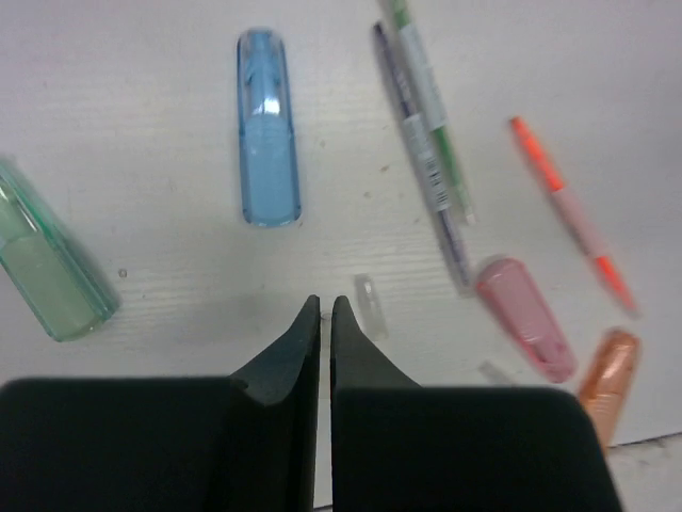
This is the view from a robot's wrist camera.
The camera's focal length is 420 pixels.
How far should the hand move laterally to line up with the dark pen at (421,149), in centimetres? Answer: right: 4.5
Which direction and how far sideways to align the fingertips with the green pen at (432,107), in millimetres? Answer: right: 50
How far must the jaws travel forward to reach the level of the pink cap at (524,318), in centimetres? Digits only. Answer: 4.7
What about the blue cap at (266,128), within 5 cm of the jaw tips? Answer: nope
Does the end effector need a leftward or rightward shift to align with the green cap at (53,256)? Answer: left
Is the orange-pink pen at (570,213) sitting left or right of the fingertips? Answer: right
